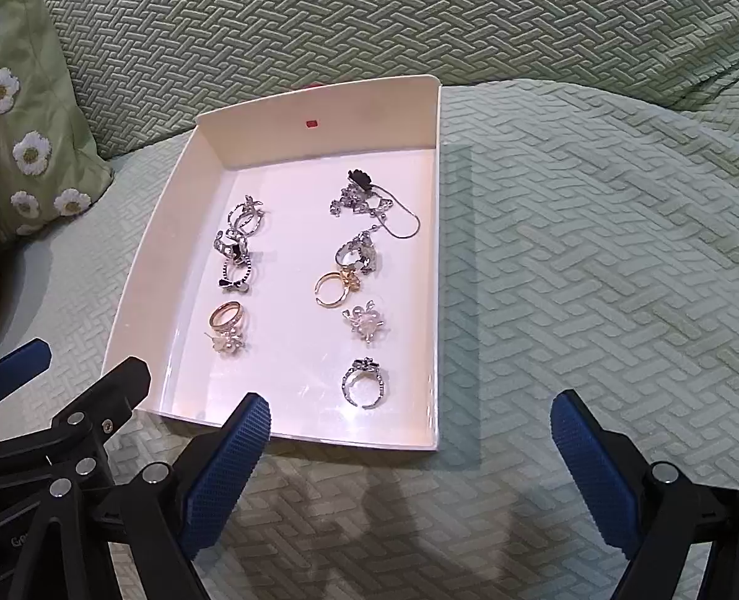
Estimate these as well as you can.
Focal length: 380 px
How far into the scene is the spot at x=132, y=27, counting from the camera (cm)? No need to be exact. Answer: 23 centimetres.
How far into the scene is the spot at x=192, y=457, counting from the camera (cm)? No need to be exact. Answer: 8 centimetres.
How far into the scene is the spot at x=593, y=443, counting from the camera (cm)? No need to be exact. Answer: 8 centimetres.
